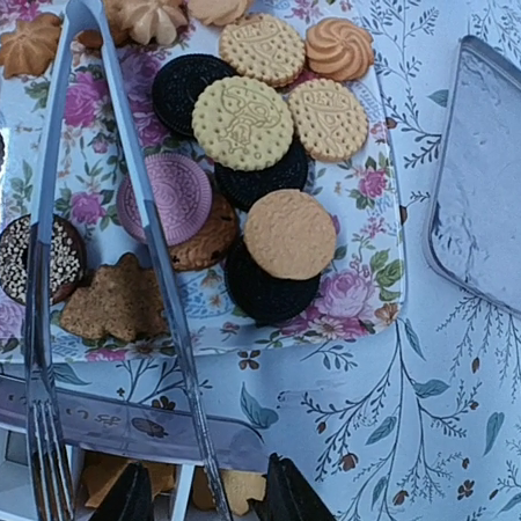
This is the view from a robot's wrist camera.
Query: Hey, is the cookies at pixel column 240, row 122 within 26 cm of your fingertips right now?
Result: yep
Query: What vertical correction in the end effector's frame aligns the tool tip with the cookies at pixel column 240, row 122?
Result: Up 7.8 cm.
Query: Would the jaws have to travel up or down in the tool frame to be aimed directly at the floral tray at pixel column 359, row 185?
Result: Up.
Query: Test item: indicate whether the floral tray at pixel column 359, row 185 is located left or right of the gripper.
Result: Right.
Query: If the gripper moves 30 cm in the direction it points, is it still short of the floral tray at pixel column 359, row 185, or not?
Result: nope
